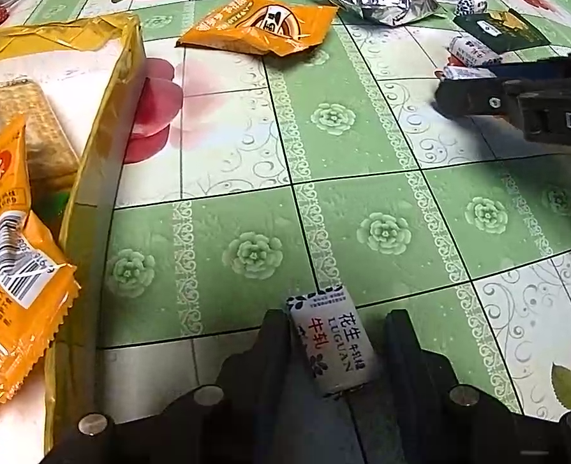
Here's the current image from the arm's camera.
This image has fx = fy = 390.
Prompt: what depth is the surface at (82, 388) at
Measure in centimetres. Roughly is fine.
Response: 10 cm

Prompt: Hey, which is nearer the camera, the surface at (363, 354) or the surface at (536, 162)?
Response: The surface at (363, 354)

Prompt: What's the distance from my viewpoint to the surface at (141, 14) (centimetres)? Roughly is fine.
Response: 25 cm

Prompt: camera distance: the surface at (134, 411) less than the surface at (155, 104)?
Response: Yes

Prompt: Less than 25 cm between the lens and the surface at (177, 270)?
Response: Yes

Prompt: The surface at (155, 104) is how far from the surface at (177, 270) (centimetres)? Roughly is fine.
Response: 10 cm

